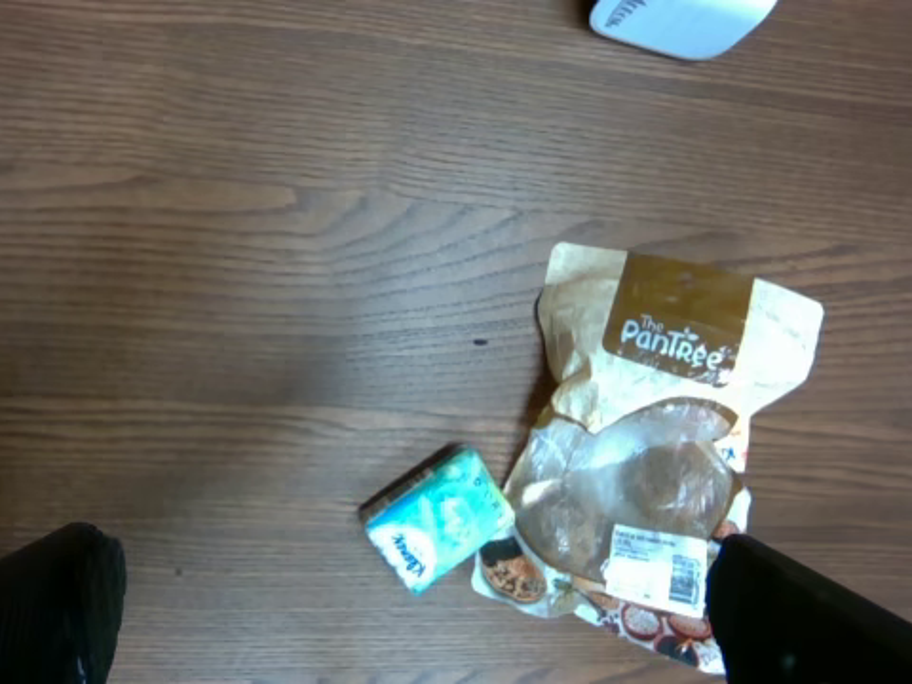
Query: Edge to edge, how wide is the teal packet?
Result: Around 7.3 cm.
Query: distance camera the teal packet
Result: Around 34.3 cm.
